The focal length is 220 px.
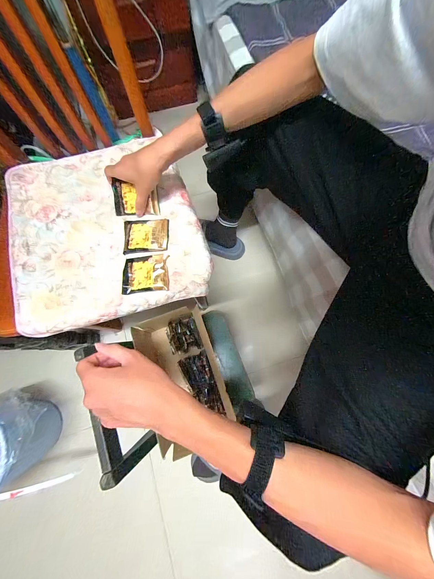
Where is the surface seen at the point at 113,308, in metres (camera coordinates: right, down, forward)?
(-0.201, 0.037, 0.422)

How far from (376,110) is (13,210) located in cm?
69.5

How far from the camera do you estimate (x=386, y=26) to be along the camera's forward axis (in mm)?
218

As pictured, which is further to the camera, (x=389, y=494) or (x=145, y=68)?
(x=145, y=68)

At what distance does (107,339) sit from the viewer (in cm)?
84.4

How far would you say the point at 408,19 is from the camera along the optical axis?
0.666ft

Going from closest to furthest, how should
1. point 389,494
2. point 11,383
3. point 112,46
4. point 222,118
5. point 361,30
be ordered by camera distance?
1. point 389,494
2. point 361,30
3. point 222,118
4. point 112,46
5. point 11,383

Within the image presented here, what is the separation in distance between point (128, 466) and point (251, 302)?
65.0cm

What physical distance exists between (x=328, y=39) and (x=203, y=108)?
0.582ft

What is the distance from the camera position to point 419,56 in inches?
8.48

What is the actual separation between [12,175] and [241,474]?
0.74 meters

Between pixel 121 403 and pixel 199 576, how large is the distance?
1160mm

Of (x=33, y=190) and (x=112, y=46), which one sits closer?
(x=112, y=46)

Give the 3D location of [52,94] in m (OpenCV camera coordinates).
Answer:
(-0.329, -0.390, 0.437)

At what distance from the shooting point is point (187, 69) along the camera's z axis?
105.2 cm

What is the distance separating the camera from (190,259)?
0.45 meters

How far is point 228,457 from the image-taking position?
22.6 cm

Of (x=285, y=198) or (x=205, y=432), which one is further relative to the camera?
(x=285, y=198)

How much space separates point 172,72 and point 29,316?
1270 millimetres

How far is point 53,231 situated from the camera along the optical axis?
0.48 metres

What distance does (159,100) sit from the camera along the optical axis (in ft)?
3.83

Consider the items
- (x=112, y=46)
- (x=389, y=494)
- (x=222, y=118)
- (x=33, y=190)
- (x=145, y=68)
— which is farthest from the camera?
(x=145, y=68)

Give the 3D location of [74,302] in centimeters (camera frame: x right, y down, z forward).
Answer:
(-27.6, 2.5, 42.4)
